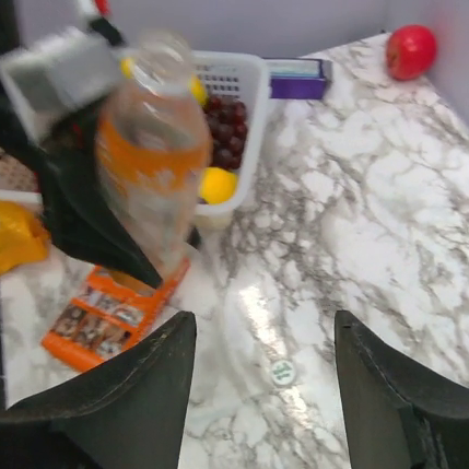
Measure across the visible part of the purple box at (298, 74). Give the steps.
Real size ≈ 6.0 cm
Endpoints: (298, 98), (299, 59)
Size in the image = √((299 - 298)² + (98 - 59)²) = 39 px
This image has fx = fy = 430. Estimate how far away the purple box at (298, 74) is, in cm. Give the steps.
Depth = focal length · real size / size in the image = 430 · 6.0 / 39 = 66.2 cm
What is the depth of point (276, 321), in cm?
52.6
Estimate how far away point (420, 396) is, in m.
0.07
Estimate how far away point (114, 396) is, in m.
0.08
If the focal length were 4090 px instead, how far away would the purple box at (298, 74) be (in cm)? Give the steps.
Depth = focal length · real size / size in the image = 4090 · 6.0 / 39 = 629.2 cm
